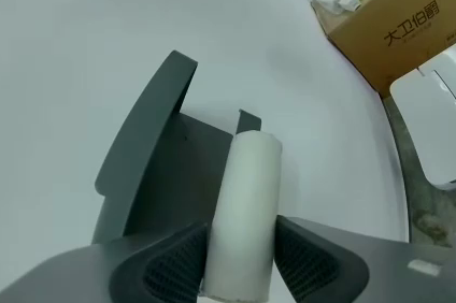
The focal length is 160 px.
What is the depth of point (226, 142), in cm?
21.1
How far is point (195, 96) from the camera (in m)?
0.21
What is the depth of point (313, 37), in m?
0.58
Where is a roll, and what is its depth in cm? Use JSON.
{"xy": [243, 227], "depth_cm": 8.3}
